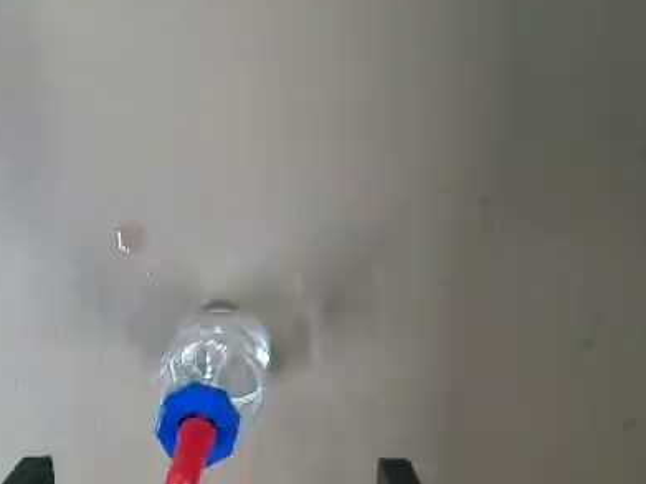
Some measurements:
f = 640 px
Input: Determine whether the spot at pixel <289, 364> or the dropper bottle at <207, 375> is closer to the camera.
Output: dropper bottle at <207, 375>
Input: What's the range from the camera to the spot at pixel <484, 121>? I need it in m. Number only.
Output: 0.355
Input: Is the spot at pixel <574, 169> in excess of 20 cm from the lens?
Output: Yes
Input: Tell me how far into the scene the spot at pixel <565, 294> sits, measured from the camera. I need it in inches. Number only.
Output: 14.6
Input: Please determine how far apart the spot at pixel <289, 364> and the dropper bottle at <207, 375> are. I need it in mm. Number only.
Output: 94
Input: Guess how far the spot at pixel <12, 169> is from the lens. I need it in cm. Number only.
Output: 34.8
